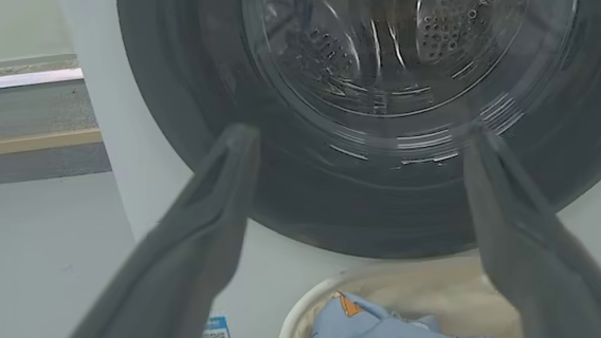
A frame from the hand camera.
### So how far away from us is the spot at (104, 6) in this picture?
Somewhere near 45.2 cm.

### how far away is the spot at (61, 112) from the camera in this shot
Depth: 134.1 cm.

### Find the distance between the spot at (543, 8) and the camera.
Its depth is about 45.4 cm.

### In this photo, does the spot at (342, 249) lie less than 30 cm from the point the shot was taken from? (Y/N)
N

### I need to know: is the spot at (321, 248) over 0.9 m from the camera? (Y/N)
N

